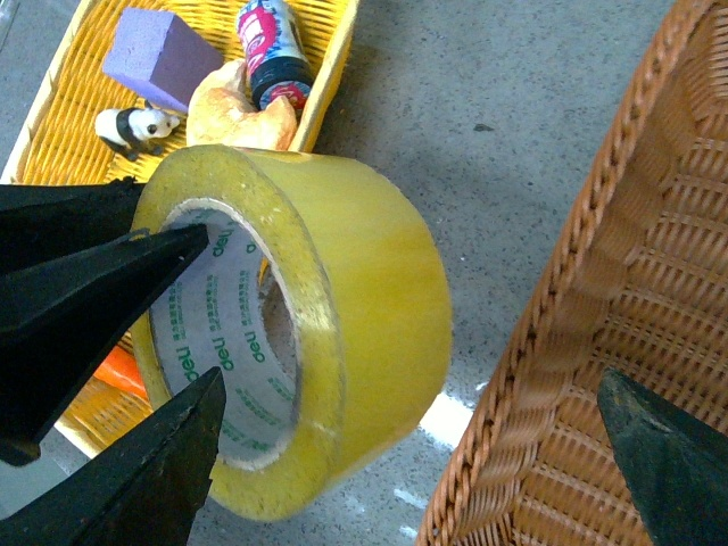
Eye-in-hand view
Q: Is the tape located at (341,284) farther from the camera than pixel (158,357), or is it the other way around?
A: pixel (158,357)
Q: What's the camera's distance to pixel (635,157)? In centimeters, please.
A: 21.3
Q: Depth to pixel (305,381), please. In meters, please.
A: 0.109
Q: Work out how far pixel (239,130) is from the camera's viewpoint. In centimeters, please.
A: 31.9
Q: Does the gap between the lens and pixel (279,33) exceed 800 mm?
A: no
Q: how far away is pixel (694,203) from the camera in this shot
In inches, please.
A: 9.4
